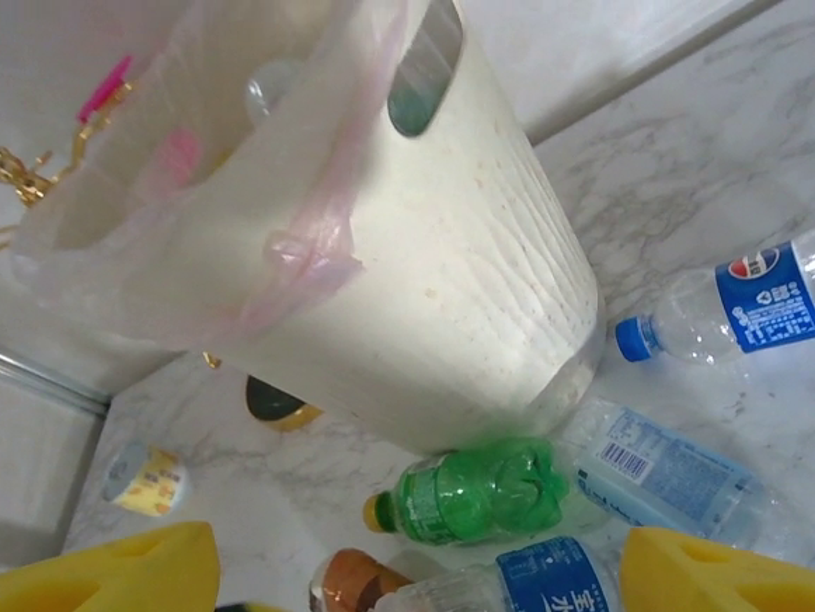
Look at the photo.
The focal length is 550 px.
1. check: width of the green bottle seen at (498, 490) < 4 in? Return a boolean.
true
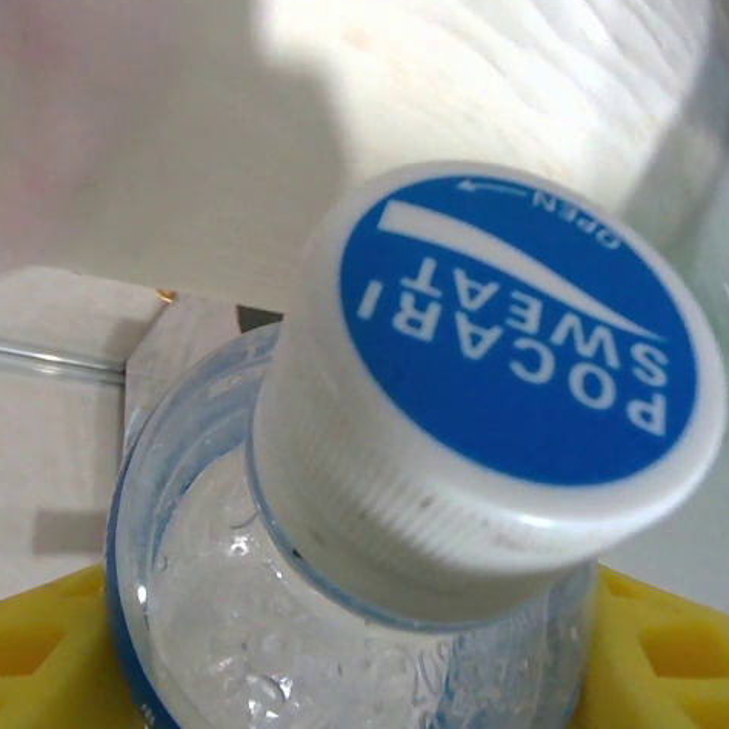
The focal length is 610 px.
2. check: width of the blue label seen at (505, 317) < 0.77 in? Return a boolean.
false
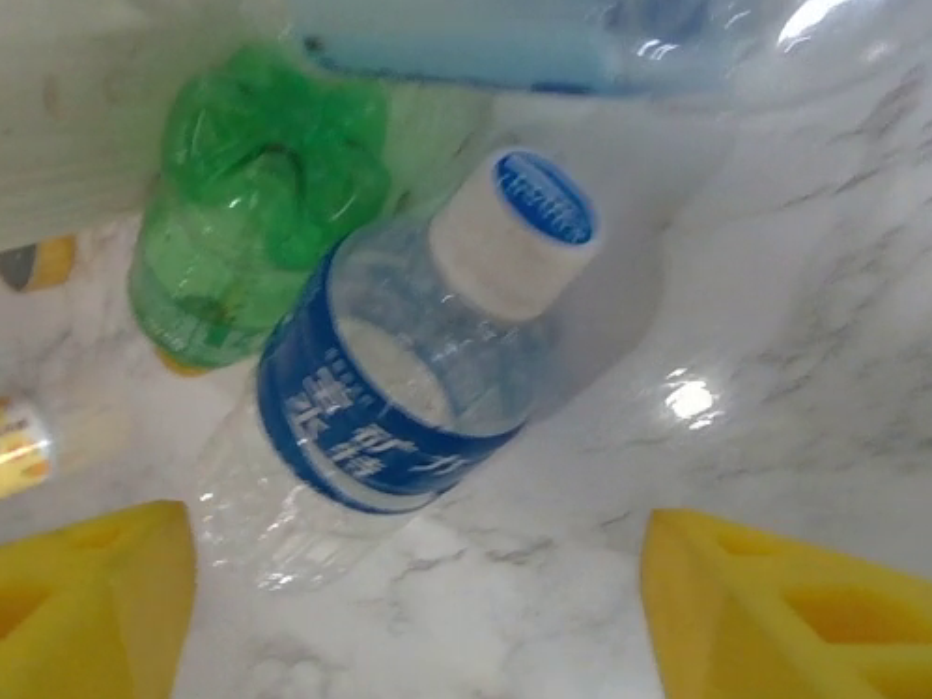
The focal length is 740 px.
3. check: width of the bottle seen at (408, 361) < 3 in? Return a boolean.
true
